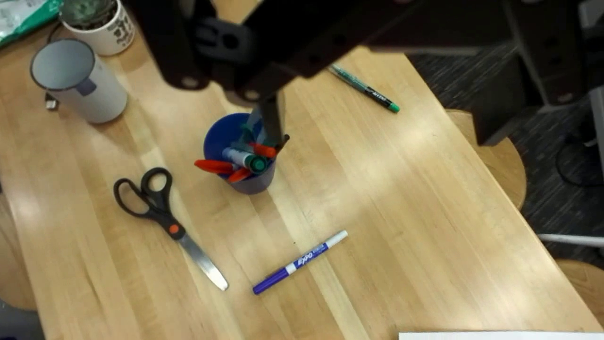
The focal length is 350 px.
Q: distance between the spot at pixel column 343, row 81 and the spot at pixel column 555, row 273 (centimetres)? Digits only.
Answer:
32.6
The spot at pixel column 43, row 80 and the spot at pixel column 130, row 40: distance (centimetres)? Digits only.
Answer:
13.5
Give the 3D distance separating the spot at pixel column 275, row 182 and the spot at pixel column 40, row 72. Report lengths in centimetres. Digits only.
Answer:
27.4
